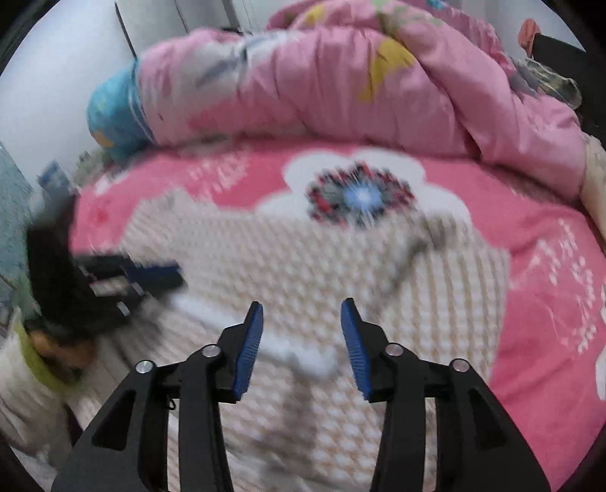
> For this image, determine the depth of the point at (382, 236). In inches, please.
Close to 6.3 in.
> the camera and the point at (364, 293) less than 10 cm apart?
no
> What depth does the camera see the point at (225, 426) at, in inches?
Around 4.2 in.
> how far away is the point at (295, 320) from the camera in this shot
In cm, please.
About 15.0 cm.
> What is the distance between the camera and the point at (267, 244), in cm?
Approximately 18.4 cm.
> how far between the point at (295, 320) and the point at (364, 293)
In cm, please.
About 5.0 cm.
